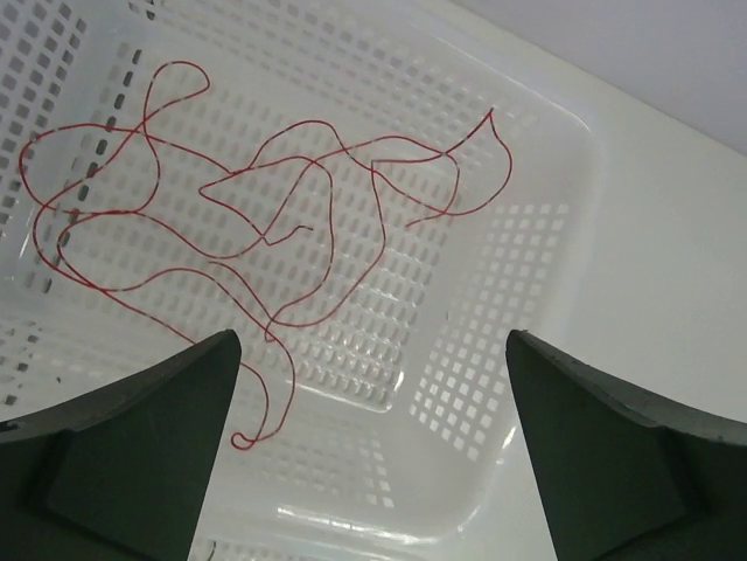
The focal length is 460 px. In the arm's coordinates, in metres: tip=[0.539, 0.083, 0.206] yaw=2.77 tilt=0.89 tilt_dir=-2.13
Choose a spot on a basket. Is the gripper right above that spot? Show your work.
Basket: at (377, 470)
Spot straight below the gripper: (300, 311)
Error right in the image ≈ 0.043 m
Error up in the image ≈ -0.098 m
Image right, in the arm's axes = (cos(yaw), sin(yaw)) = (cos(2.77), sin(2.77)) = (-0.932, 0.363)
Image up, in the arm's axes = (-sin(yaw), cos(yaw)) = (-0.363, -0.932)
Move = error right × image right + error up × image up = 0.043 × (-0.932, 0.363) + (-0.098) × (-0.363, -0.932) = (-0.005, 0.107) m
Target = tip + move = (0.539, 0.083) + (-0.005, 0.107) = (0.534, 0.190) m
Distance to move = √((-0.005)² + 0.107²) = 0.107 m
Lined up (within 0.02 m)? 0.107 ≥ 0.02, so no
